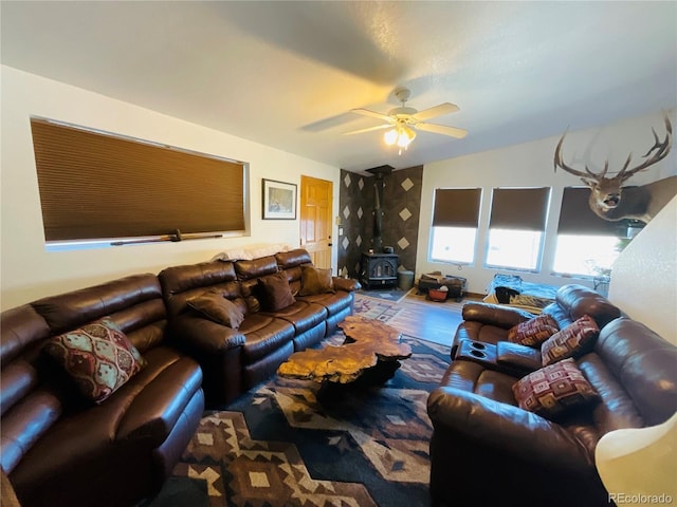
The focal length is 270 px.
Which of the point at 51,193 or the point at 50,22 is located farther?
the point at 51,193

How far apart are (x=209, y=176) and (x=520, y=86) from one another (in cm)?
337

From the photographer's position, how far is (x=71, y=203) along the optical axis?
7.03 feet

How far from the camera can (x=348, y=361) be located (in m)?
1.98

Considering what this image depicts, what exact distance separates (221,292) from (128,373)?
1102 mm

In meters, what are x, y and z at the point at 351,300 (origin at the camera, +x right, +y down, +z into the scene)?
(0.18, 0.62, 3.59)

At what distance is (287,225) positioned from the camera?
13.9 feet

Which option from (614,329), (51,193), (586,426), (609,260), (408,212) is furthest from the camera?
(408,212)

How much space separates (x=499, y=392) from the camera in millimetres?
1675

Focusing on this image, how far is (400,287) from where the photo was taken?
5.70 m

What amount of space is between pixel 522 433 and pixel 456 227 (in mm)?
4636

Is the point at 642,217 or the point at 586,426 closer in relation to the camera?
the point at 586,426

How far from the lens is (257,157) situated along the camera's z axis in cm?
362

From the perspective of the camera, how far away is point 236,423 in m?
1.94

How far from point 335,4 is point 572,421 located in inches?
98.3

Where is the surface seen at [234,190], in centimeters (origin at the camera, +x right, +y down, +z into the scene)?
(-134, -81, 348)

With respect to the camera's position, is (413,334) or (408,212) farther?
(408,212)

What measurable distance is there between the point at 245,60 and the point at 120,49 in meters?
0.74

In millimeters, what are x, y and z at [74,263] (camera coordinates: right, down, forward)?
(-2058, 78, 2115)

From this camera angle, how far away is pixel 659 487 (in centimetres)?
53

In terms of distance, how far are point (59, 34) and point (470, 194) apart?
545cm

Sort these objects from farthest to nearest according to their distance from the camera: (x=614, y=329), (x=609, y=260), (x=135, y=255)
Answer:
(x=609, y=260) → (x=135, y=255) → (x=614, y=329)

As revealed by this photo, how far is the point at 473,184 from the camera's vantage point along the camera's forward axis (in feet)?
16.6
